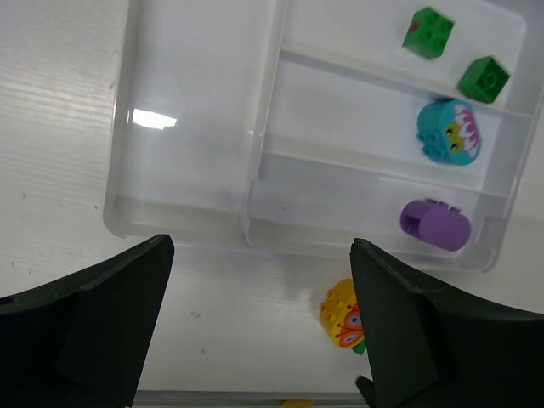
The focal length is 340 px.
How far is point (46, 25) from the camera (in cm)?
24.1
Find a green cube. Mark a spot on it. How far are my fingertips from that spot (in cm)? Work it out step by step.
Where the fingertips would meet: pixel (258, 244), depth ≈ 14.9 cm
Green cube: pixel (429, 30), depth ≈ 29.1 cm
Ahead = object depth − fingertip depth = 29.1 − 14.9 = 14.2 cm
Right of the fingertips ≈ 14.5 cm
Down from the fingertips ≈ -17.2 cm
Straight-line distance = √(ahead² + right² + down²) = √(14.2² + 14.5² + (-17.2)²) = 26.6 cm
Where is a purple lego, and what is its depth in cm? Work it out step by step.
Pixel: (431, 221)
Edges: (404, 209), (468, 236)
Apparent span = √((468 − 404)² + (236 − 209)²) = 69 px
Actual span ≈ 6.9 cm
Distance = focal length × actual span ÷ apparent span = 340 × 6.9 ÷ 69 = 34.0 cm
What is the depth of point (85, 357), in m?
0.08
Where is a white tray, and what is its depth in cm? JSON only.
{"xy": [290, 102], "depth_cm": 29.4}
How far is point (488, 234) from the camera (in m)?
0.35
